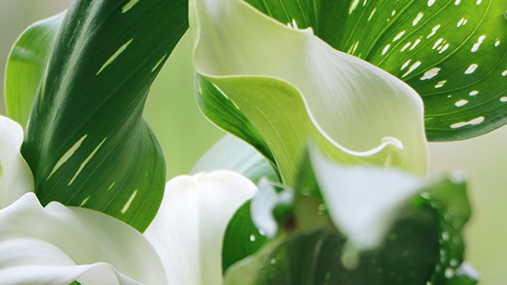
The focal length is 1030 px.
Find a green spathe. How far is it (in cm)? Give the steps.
Position in the image: (302, 87)
Opposite edges: (190, 17), (426, 165)
Span in pixels = √((426 − 190)² + (165 − 17)²) = 279 px
Real span ≈ 7.2 cm
Depth = focal length × real span / span in pixels = 1030 × 7.2 / 279 = 26.6 cm
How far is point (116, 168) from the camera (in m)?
0.30
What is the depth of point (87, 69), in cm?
27.3
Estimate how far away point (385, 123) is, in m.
0.27
